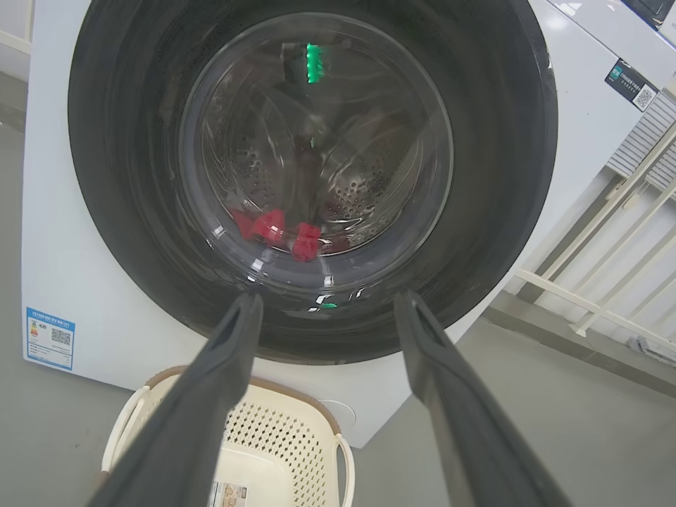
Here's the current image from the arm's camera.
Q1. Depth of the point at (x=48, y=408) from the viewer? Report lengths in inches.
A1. 17.8 in

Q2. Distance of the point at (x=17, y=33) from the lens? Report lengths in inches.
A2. 35.2 in

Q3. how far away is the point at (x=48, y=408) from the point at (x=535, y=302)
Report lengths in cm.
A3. 171.5 cm

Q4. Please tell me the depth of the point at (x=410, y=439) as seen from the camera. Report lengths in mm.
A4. 770 mm

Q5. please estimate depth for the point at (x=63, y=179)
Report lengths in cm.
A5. 36.5 cm

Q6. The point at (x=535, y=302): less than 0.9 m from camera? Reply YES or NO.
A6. NO

